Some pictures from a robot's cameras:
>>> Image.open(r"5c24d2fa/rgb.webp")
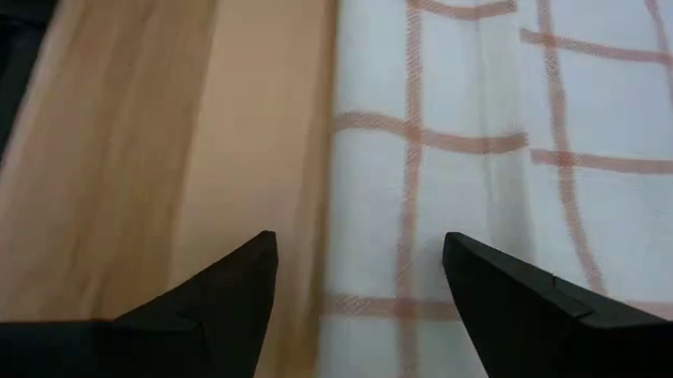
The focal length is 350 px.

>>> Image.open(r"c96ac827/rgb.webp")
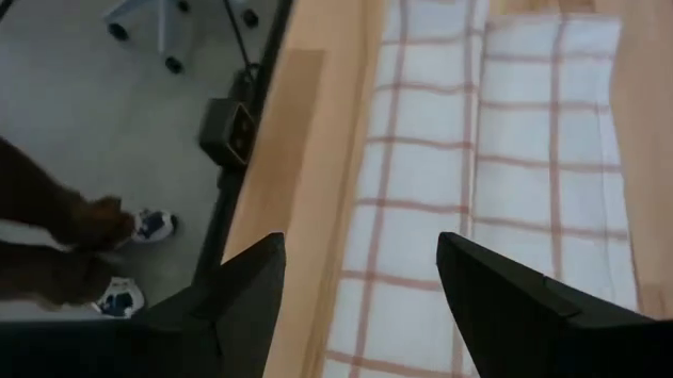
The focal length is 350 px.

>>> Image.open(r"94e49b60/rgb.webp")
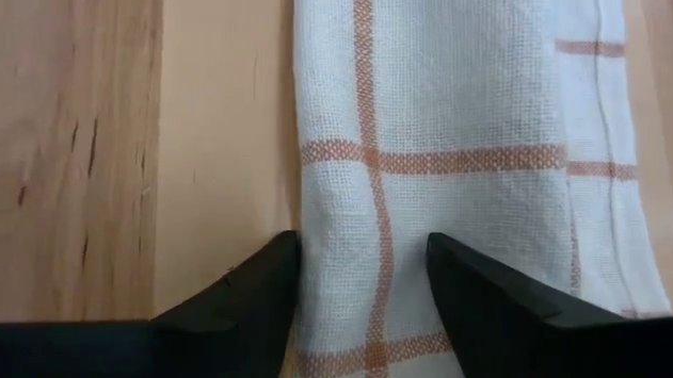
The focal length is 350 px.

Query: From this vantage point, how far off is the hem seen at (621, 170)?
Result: It's roughly 13.3cm from the lens.
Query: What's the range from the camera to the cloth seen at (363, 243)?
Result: The depth is 9.9cm.
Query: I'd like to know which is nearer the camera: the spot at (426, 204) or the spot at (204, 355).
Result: It's the spot at (204, 355).
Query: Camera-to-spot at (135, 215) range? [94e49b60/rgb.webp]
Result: Estimated at 9.3cm.
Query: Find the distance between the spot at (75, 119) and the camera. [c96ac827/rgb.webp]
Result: Around 141.9cm.
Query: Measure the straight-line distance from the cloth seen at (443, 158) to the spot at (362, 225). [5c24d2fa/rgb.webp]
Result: About 4.0cm.
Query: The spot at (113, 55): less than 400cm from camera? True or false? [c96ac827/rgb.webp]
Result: true
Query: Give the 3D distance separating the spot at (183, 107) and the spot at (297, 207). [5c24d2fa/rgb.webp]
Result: They're about 5.0cm apart.
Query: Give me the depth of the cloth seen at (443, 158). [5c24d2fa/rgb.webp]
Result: Estimated at 12.4cm.
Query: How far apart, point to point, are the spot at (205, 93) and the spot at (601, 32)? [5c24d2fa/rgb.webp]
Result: That's roughly 17.3cm.
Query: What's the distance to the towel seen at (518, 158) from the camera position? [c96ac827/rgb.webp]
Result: That's 29.8cm.
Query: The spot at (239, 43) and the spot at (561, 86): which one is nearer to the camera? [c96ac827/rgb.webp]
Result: The spot at (561, 86) is closer to the camera.
